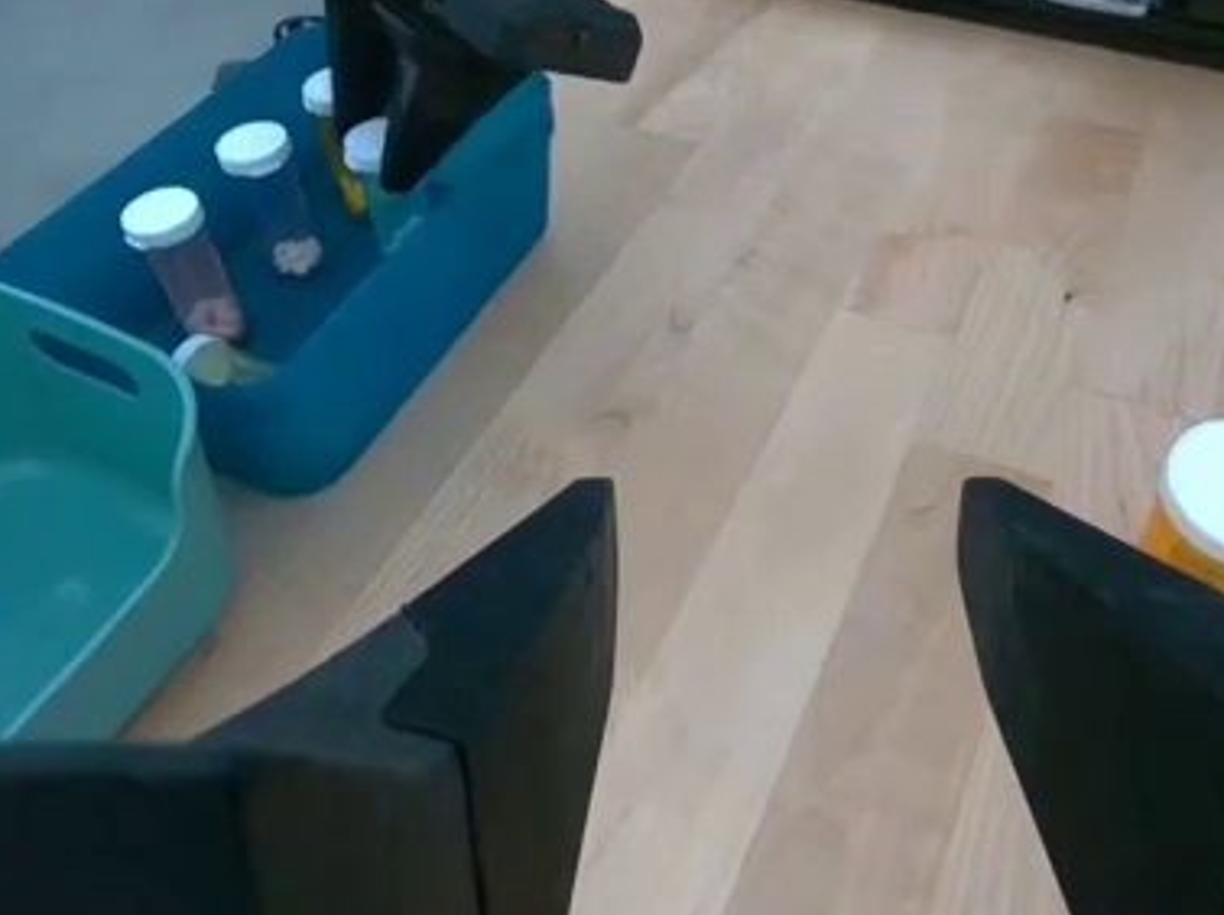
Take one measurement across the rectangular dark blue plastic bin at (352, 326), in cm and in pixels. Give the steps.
Actual size ≈ 13.5 cm
Edge pixels: (191, 115), (456, 339)
Apparent size = √((456 − 191)² + (339 − 115)²) = 347 px
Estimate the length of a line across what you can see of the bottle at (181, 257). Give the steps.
Actual size ≈ 6.1 cm
Edge pixels: (149, 192), (223, 340)
Apparent size = √((223 − 149)² + (340 − 192)²) = 165 px
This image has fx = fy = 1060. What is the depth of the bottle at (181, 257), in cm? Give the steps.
Distance = focal length × actual size / apparent size = 1060 × 6.1 / 165 = 39.2 cm
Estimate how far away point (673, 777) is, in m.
0.288
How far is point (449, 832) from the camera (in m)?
0.058
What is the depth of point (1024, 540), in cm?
8.8
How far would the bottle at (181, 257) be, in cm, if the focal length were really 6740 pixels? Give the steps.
Distance = focal length × actual size / apparent size = 6740 × 6.1 / 165 = 249.2 cm
